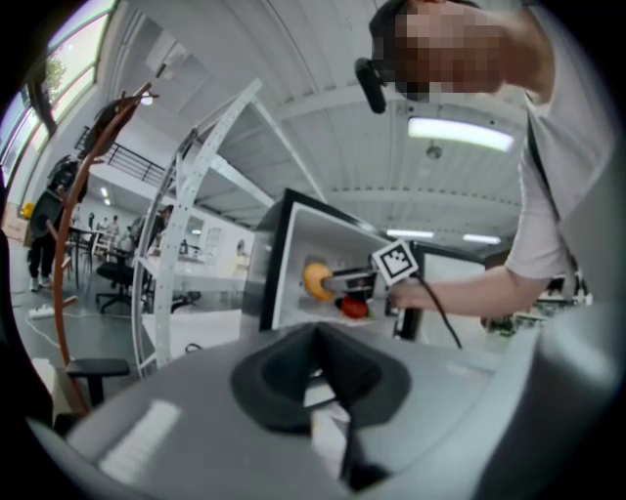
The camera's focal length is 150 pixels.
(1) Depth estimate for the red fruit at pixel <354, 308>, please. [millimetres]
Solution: That's 397 mm.
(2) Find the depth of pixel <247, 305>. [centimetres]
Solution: 34.2 cm from the camera.
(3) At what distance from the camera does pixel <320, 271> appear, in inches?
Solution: About 12.6 in.
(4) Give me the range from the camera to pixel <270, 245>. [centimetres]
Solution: The depth is 23.9 cm.
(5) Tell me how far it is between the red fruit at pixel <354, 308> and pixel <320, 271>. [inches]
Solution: It's about 6.9 in.
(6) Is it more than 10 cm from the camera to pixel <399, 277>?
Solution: yes
